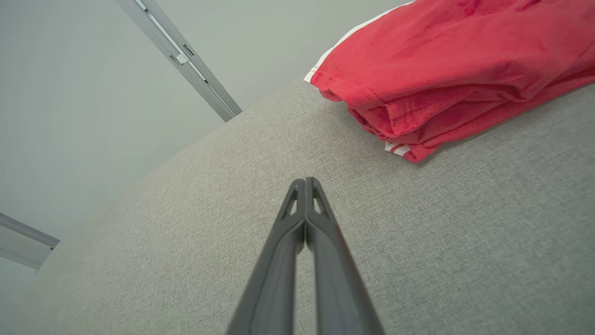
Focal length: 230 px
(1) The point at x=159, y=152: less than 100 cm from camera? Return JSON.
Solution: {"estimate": true}
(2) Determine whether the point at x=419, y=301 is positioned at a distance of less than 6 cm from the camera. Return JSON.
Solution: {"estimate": false}
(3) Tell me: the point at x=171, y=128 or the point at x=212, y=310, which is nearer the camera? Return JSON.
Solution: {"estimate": "point at x=212, y=310"}
